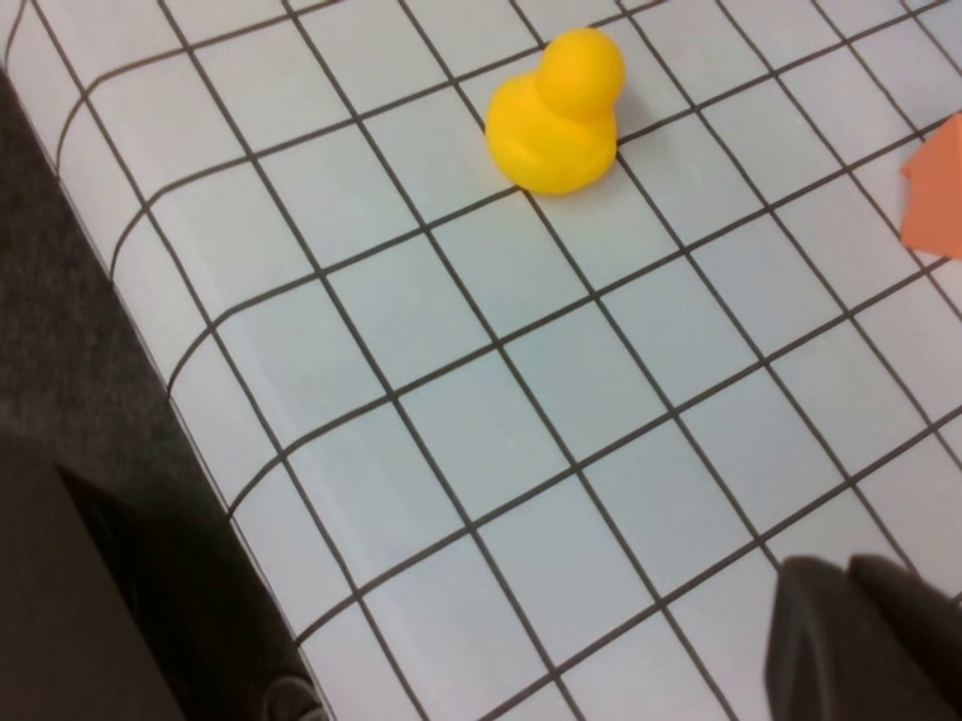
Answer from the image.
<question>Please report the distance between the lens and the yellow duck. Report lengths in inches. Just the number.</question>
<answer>12.0</answer>
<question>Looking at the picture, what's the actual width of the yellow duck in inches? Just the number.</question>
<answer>1.8</answer>
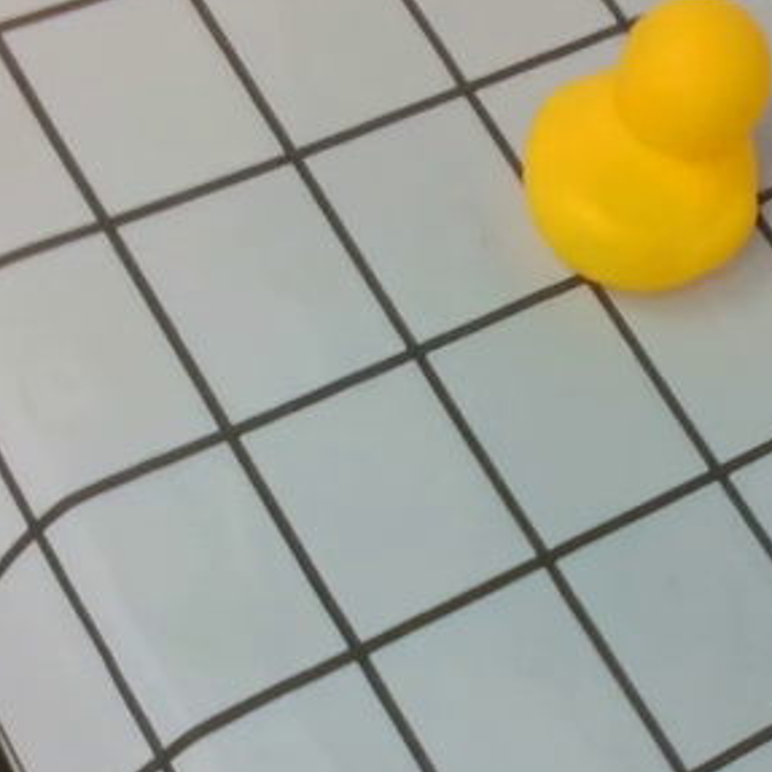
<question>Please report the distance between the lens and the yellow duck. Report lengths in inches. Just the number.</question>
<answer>12.0</answer>
